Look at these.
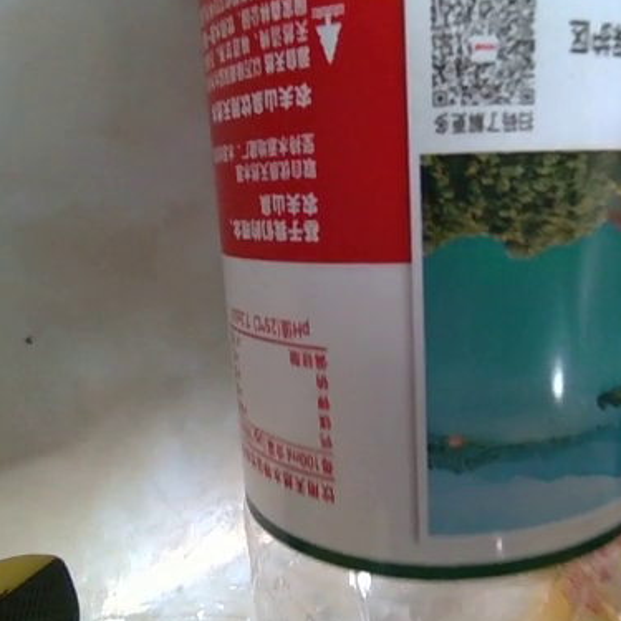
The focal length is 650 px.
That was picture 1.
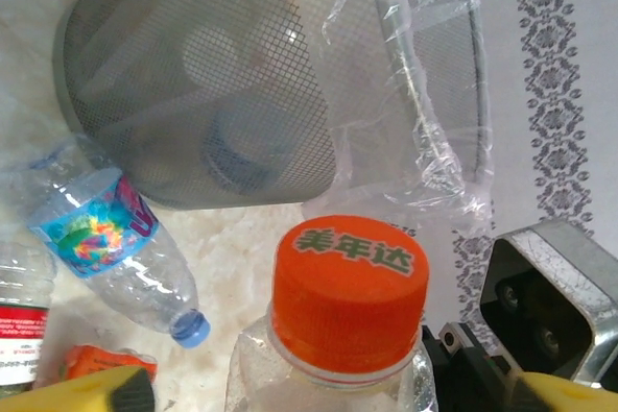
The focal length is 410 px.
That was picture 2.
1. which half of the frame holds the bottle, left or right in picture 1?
Right.
